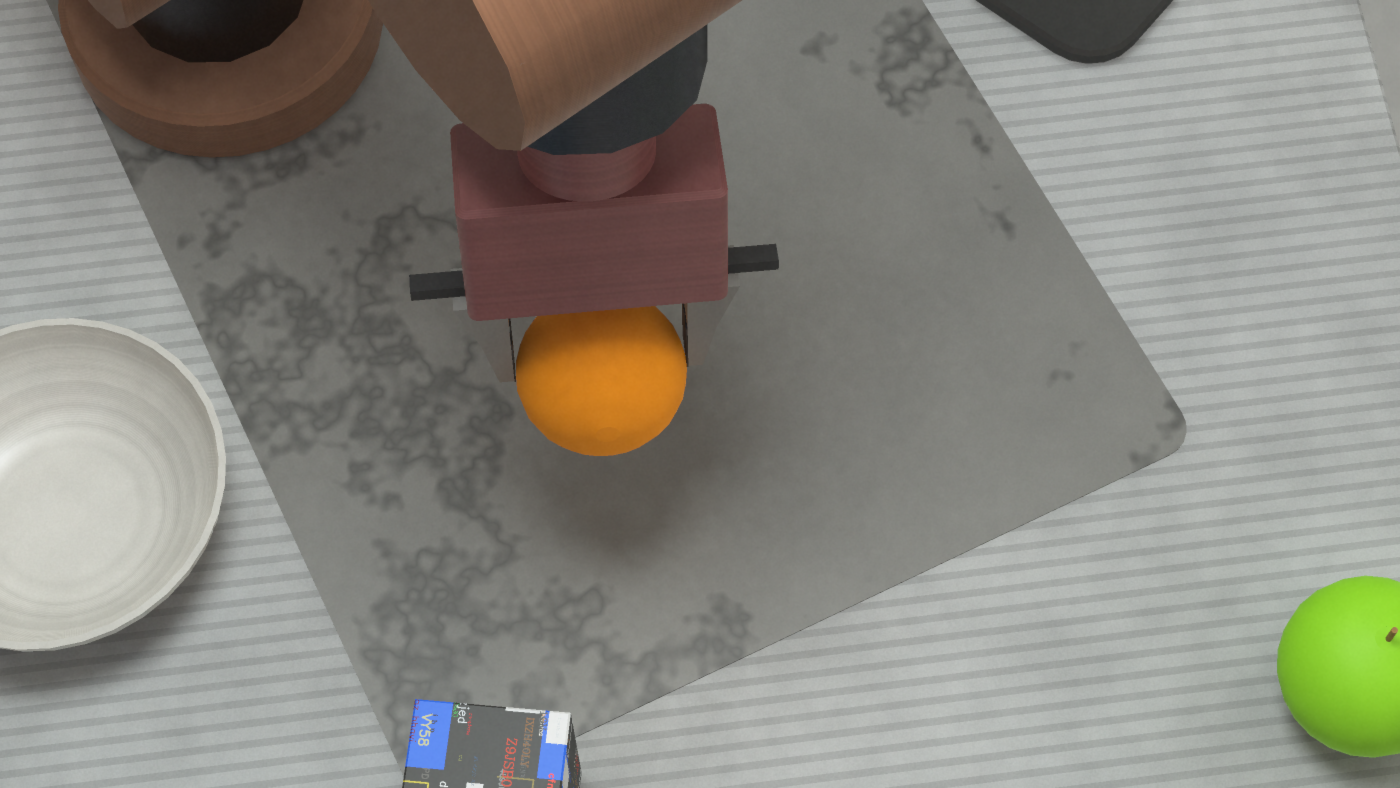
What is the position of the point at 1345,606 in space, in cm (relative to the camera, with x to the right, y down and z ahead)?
(25.0, 8.2, 100.1)

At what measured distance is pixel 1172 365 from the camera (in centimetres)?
111.1

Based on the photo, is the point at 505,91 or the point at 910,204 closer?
the point at 505,91

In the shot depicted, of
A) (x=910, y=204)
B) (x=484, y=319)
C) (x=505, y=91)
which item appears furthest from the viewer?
(x=910, y=204)

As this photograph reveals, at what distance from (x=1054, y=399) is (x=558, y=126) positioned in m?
0.354

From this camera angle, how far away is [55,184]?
1.154 metres

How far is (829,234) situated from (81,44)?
34.1 centimetres

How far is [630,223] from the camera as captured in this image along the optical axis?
889mm

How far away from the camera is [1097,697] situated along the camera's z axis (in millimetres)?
1049

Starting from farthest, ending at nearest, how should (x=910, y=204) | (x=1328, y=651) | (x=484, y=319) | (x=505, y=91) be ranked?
(x=910, y=204) → (x=1328, y=651) → (x=484, y=319) → (x=505, y=91)

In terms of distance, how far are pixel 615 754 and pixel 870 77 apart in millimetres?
336

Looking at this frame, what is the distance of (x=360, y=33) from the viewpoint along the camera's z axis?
114.7 cm

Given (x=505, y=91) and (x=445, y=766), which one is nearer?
(x=505, y=91)

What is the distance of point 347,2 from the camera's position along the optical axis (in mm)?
1150

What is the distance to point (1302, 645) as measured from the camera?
100.4cm

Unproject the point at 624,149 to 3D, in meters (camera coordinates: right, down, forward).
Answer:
(-0.025, -0.082, 0.863)

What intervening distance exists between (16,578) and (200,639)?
8.2 cm

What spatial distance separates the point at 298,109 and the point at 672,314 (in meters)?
0.189

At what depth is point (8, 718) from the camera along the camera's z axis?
105.0cm

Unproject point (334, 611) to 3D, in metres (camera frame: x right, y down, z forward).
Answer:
(-0.151, 0.090, 1.067)

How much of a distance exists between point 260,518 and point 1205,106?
0.458 metres

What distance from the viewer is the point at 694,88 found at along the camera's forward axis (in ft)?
2.764

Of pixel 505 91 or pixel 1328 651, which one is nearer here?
pixel 505 91
